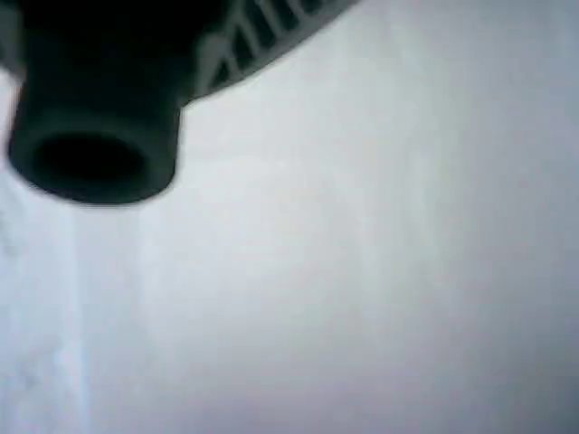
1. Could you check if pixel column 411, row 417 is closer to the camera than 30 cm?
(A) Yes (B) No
A
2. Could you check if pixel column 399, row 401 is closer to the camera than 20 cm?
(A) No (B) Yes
A
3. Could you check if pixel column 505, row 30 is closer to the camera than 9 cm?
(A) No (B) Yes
A
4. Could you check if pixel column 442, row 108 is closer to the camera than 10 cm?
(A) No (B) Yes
A
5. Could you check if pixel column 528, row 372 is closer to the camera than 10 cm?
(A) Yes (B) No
B
